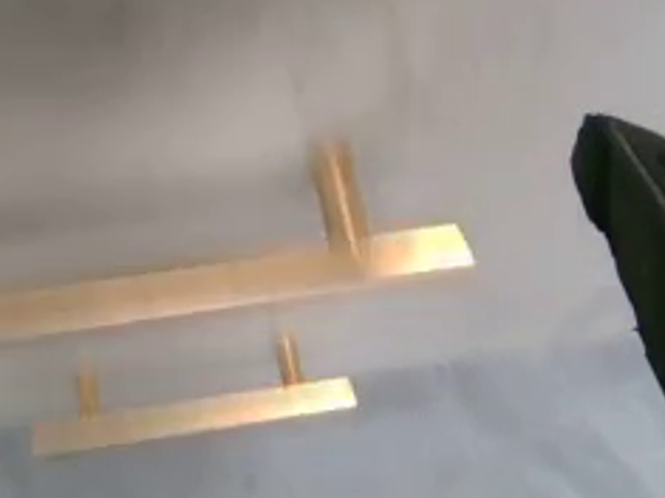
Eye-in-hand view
Question: More than 50 in between the camera and the spot at pixel x=598, y=434? (yes/no)
Answer: No

Question: Length of the straight line joining the spot at pixel x=157, y=473 and the spot at pixel x=544, y=493? Roughly is fine.
Answer: About 10 in

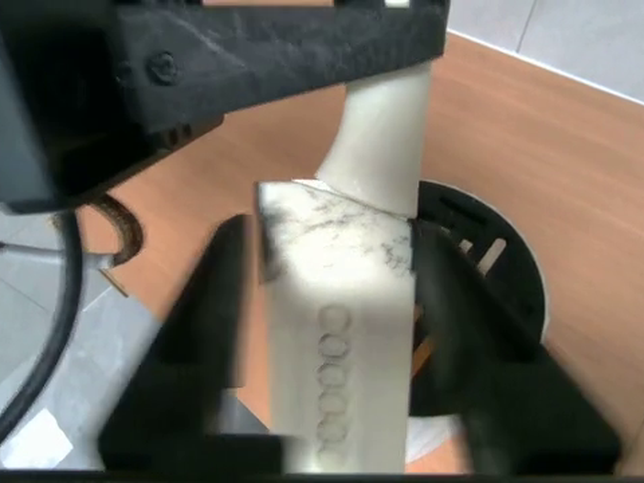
Question: More than 10 in between the camera and the flat marbled blade at x=334, y=309? (yes/no)
Answer: No

Question: Length of the straight line joining the flat marbled blade at x=334, y=309 and the spot at pixel x=267, y=239? Roughly is fine.
Answer: About 1 in

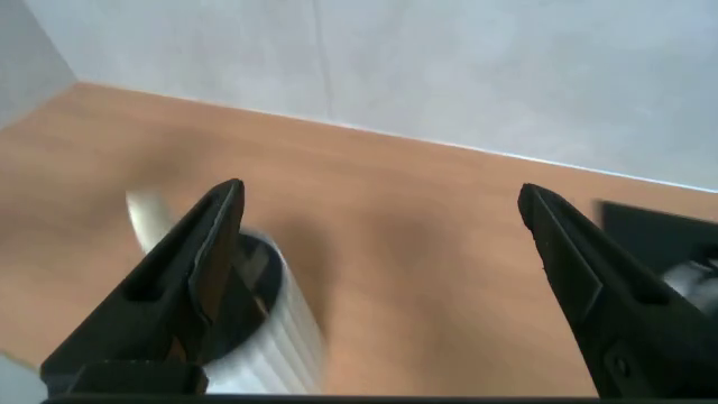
Question: More than 6 in between the camera and the holder at x=281, y=331? (yes/no)
Answer: Yes

Question: Length of the straight line joining the spot at pixel x=415, y=101 and the spot at pixel x=384, y=85? Roughly is fine.
Answer: About 3 in

